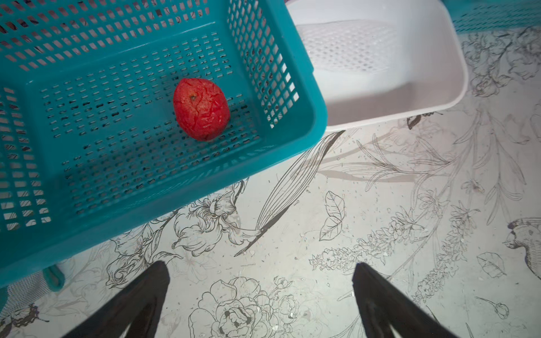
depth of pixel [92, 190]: 24.2 cm.
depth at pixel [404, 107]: 29.8 cm.
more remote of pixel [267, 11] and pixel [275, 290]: Pixel [275, 290].
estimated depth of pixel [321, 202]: 27.0 cm.
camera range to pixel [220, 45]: 28.3 cm.
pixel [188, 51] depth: 27.8 cm.
